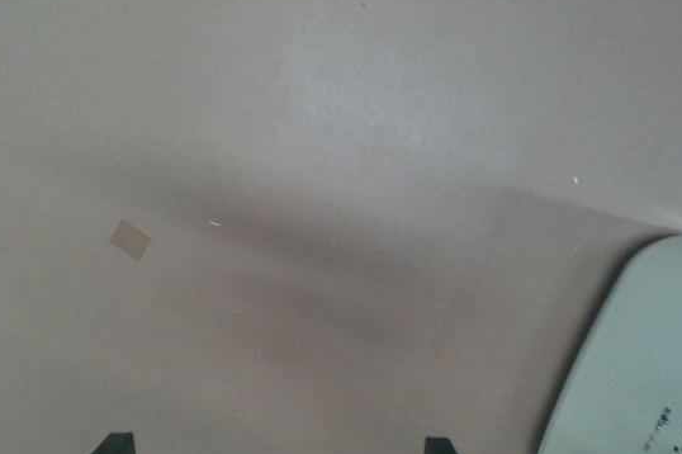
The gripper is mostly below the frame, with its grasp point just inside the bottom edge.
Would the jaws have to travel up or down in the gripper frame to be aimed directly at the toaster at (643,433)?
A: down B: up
A
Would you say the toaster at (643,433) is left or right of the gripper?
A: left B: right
B
